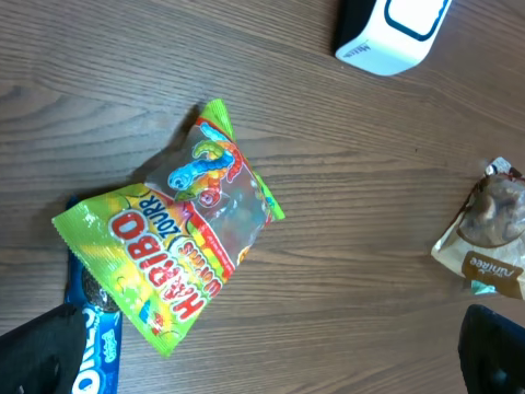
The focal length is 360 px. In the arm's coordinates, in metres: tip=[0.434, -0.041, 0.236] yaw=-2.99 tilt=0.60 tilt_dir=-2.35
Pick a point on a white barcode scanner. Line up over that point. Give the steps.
White barcode scanner: pixel (388, 27)
Where the gripper would land: (143, 220)
Error right in the picture: about 0.230 m
Error up in the picture: about 0.171 m
Picture right, in the arm's axes = (cos(yaw), sin(yaw)) = (cos(-2.99), sin(-2.99)) = (-0.989, -0.151)
Picture up, in the arm's axes = (-sin(yaw), cos(yaw)) = (0.151, -0.989)
Move = error right * picture right + error up * picture up = 0.230 * (-0.989, -0.151) + 0.171 * (0.151, -0.989) = (-0.202, -0.204) m
Goal = tip + move = (0.434, -0.041) + (-0.202, -0.204) = (0.232, -0.245) m
Length of the move = sqrt((-0.202)^2 + (-0.204)^2) = 0.287 m
Lined up to begin with (within 0.02 m)? 0.287 >= 0.02, so no
